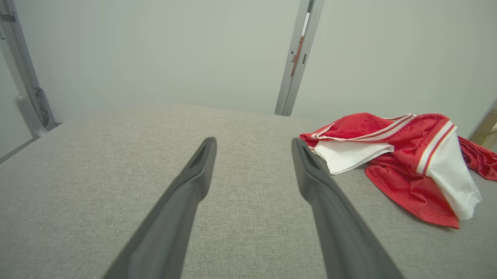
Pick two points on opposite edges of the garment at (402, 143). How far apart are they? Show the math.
True size ≈ 12.8 cm
Edges: (380, 188), (417, 115)
Size in the image = √((417 - 380)² + (188 - 115)²) = 82 px
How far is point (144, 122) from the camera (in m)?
0.370
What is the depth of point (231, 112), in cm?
47.3
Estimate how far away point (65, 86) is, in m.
0.745
